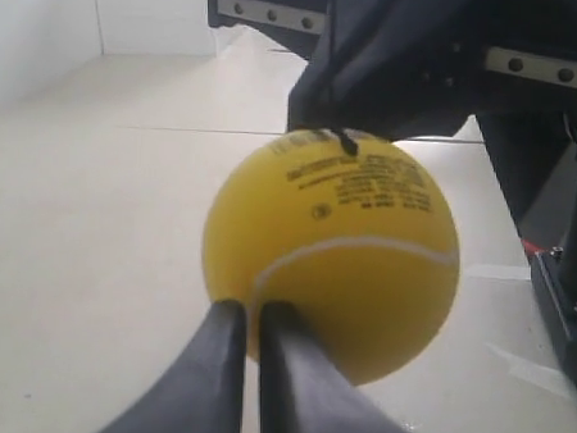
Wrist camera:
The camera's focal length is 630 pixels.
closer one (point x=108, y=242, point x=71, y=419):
point x=71, y=419
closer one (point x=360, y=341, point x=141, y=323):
point x=360, y=341
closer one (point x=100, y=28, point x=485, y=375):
point x=485, y=375
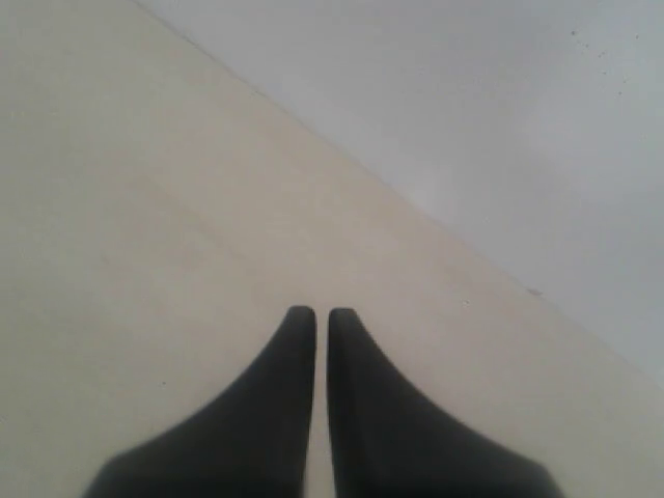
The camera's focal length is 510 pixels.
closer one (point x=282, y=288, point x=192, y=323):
point x=192, y=323
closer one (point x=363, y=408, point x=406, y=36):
point x=363, y=408
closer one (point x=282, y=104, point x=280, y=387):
point x=280, y=387
